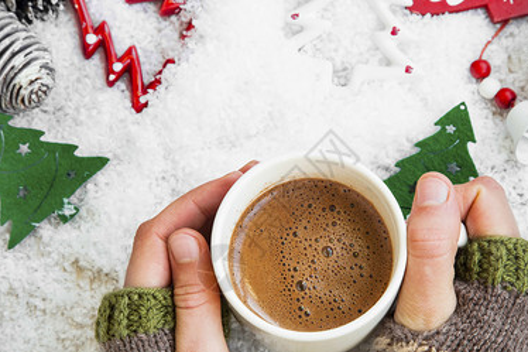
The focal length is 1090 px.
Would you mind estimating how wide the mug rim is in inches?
Around 3.5 in across.
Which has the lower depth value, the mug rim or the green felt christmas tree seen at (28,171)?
Should be the mug rim.
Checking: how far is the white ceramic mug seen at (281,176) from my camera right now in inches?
The white ceramic mug seen at (281,176) sits about 20.1 in away.
